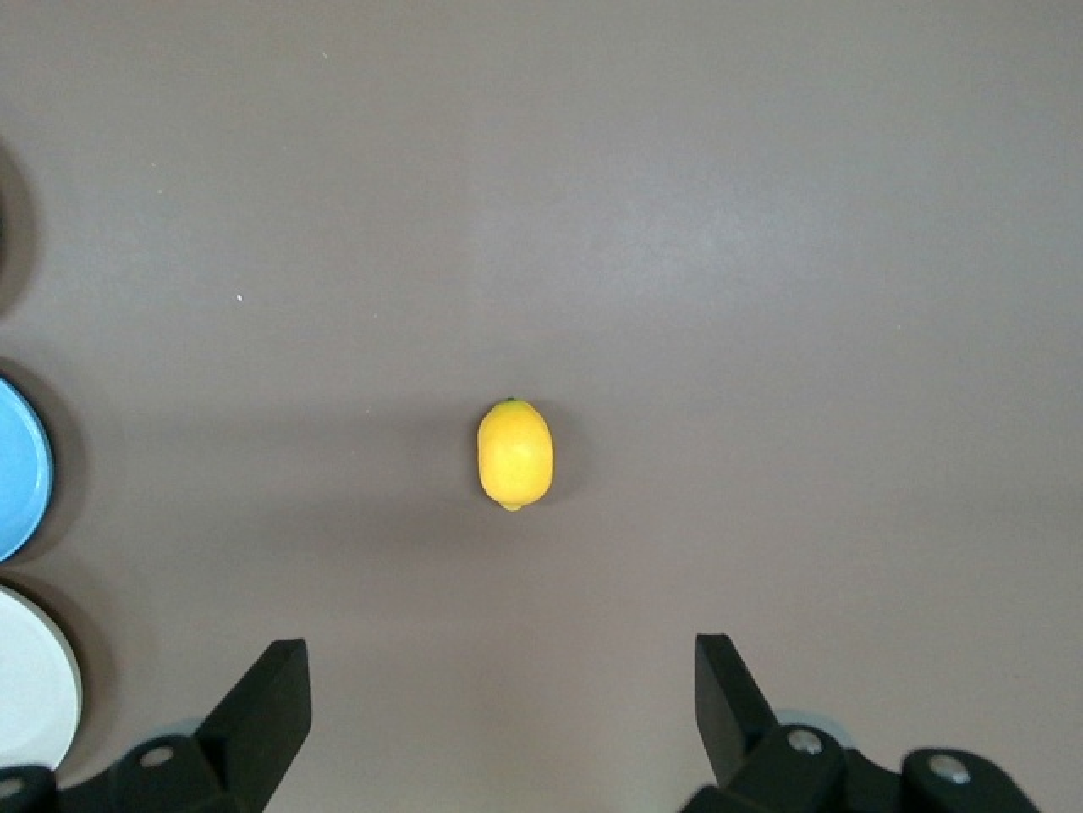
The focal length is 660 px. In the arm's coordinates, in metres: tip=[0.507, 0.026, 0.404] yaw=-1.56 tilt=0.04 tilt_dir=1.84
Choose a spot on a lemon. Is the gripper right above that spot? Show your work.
Lemon: pixel (513, 432)
Spot straight below the gripper: (546, 424)
Offset right in the image ≈ -0.026 m
Offset up in the image ≈ -0.003 m
Image right, in the arm's axes = (cos(yaw), sin(yaw)) = (cos(-1.56), sin(-1.56)) = (0.011, -1.000)
Image up, in the arm's axes = (-sin(yaw), cos(yaw)) = (1.000, 0.011)
Move = offset right × image right + offset up × image up = -0.026 × (0.011, -1.000) + (-0.003) × (1.000, 0.011) = (-0.003, 0.026) m
Target = tip + move = (0.507, 0.026) + (-0.003, 0.026) = (0.504, 0.052) m
Length of the move = √((-0.003)² + 0.026²) = 0.026 m
Lined up (within 0.02 m)? 0.026 ≥ 0.02, so no
